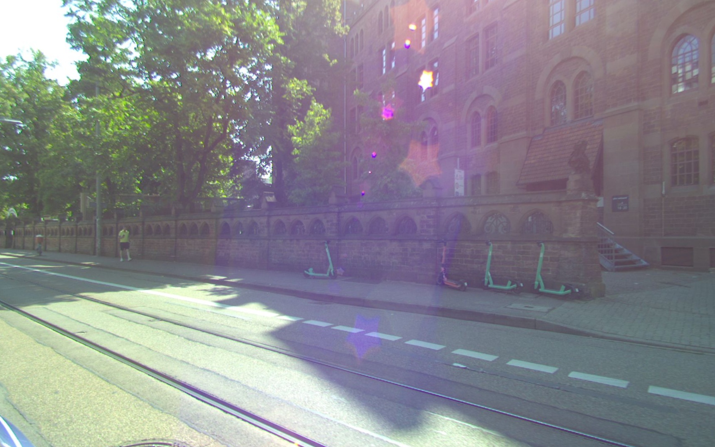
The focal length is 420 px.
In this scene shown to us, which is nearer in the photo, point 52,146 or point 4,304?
point 4,304

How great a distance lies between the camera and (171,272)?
1645 centimetres

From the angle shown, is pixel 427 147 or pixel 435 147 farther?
pixel 427 147

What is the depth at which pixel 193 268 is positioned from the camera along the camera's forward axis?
56.3 ft

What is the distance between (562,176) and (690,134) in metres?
4.28

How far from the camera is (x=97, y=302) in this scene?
945cm

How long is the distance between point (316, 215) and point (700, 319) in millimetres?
10035

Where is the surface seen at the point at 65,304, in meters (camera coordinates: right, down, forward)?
(-6.45, 1.73, 9.03)

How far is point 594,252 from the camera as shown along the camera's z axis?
887 cm

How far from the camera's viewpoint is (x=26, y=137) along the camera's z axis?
45.2m

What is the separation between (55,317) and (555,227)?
1032 centimetres

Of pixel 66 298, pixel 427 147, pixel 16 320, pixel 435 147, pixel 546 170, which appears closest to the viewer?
pixel 16 320

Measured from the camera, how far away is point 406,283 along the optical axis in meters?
11.5

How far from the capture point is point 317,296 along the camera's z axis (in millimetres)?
10326

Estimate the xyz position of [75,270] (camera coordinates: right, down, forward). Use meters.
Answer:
(-12.90, 2.11, 18.74)

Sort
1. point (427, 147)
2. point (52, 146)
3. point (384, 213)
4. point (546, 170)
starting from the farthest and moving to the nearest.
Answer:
point (52, 146) > point (427, 147) > point (546, 170) > point (384, 213)

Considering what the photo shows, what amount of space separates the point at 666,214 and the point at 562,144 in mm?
4828

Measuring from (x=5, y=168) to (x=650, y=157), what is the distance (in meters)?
52.3

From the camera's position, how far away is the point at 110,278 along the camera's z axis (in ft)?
49.3

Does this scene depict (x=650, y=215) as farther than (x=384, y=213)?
Yes

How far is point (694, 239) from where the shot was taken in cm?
1428

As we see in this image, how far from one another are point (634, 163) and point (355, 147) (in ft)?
77.5

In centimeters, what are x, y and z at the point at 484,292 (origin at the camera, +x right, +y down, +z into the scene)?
(293, 156, 974)
